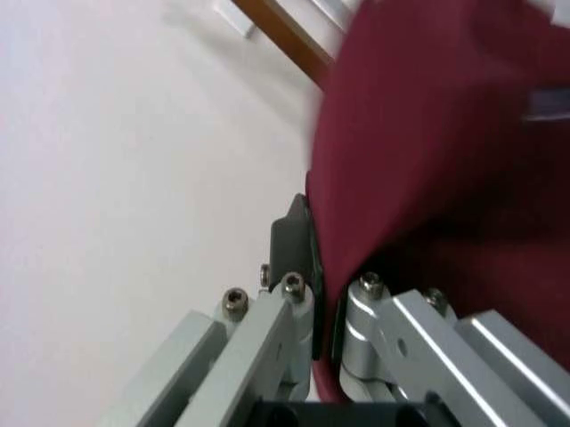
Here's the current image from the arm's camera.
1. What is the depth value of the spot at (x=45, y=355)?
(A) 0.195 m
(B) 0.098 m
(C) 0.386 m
(C)
